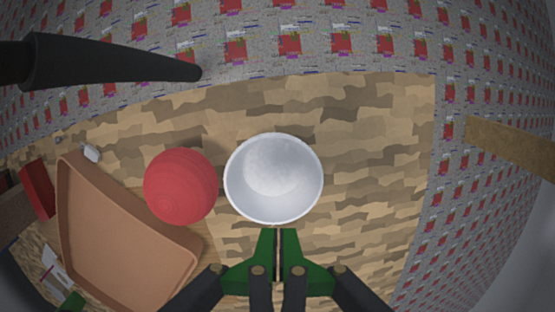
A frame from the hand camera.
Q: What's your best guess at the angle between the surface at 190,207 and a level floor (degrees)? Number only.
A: 35
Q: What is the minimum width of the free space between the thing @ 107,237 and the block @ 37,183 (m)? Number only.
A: 0.009
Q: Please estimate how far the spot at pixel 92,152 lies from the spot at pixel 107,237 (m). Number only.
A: 0.133
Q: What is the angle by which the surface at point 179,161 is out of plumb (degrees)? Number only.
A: 26
